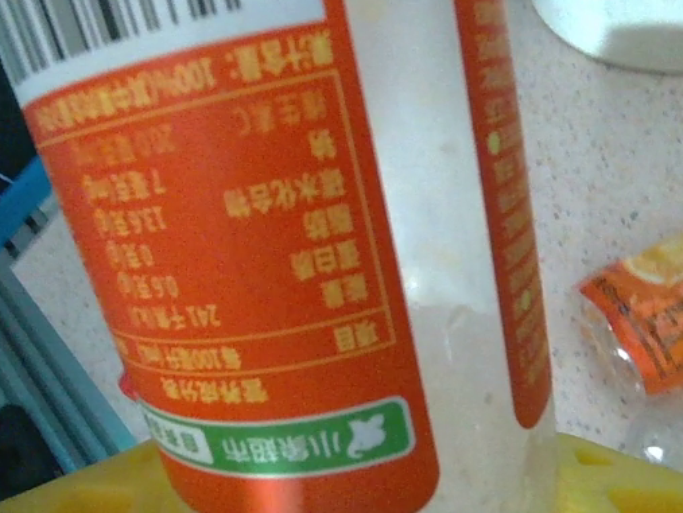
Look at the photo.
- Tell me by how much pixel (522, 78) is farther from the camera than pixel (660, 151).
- 54 mm behind.
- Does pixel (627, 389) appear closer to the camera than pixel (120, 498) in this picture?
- no
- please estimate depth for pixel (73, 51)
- Depth: 48 mm.
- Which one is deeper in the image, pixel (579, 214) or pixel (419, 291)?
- Pixel (579, 214), I'd say.
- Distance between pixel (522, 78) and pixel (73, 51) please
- 348 mm or so.
